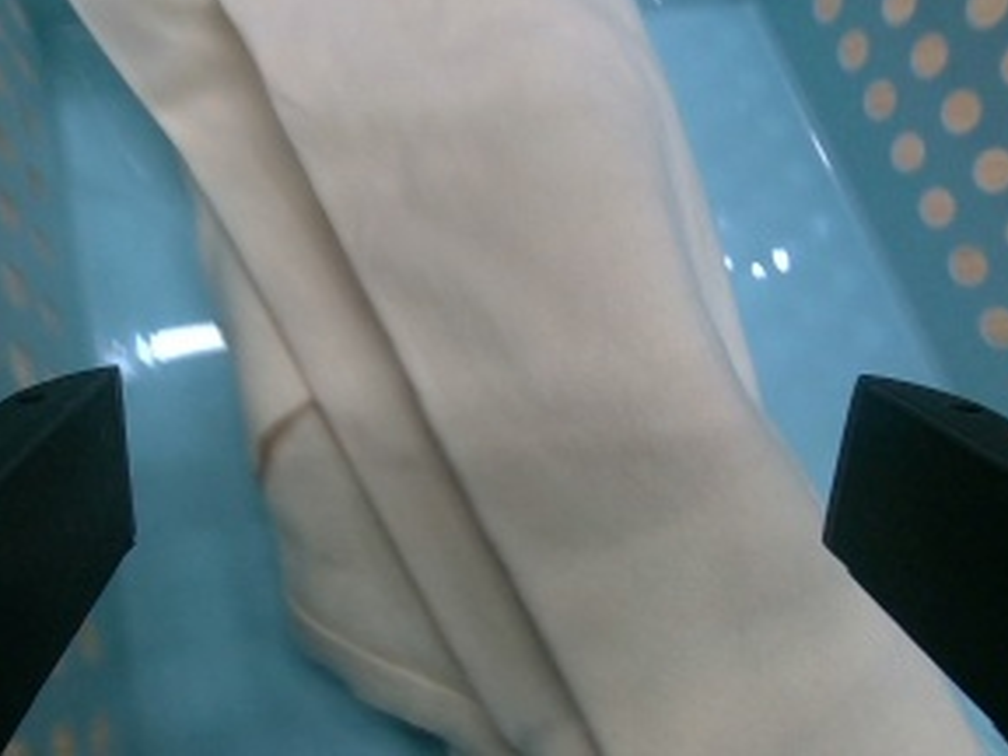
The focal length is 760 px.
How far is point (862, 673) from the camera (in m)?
0.117
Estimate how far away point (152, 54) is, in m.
0.158
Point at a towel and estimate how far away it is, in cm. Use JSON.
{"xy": [568, 589], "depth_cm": 11.7}
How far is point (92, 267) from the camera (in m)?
0.174
